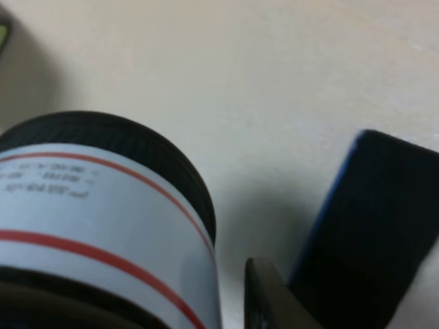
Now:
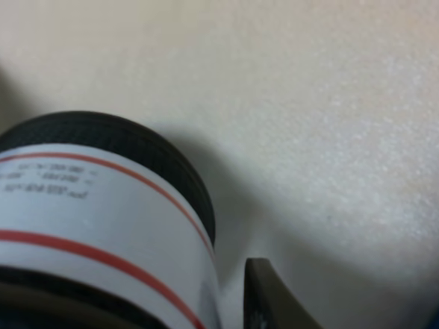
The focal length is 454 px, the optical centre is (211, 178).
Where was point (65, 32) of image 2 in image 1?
[74, 10]
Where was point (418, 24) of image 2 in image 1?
out of view
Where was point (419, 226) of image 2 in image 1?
[308, 134]
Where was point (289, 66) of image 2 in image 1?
[217, 27]
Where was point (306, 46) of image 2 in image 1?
[227, 14]
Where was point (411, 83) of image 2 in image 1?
[293, 36]
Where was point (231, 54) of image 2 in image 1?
[180, 21]
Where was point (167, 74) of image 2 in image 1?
[140, 36]
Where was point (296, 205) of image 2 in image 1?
[227, 124]
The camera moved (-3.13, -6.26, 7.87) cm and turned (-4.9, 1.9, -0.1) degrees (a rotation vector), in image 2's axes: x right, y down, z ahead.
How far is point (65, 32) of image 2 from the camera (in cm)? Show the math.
In image 1: (74, 10)
Lens distortion: small
Corrected for the turn = (74, 10) rotated by (4.9, -1.9, 0.1) degrees = (52, -38)
Disparity in y = -38 - 32 = -70 px
Pixels from centre = -38 - 178 = -216 px
Depth = (focal length * move down - pixels from centre * move ahead) / disparity = (454 * (-6.26) - (-216) * 7.87) / (-70) = (-2842.04 - (-1699.92)) / (-70) = -1142.12 / (-70) = 16.3 cm
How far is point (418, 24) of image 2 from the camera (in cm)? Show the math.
In image 1: out of view, so can't triangulate
Estimated depth: about 14.7 cm
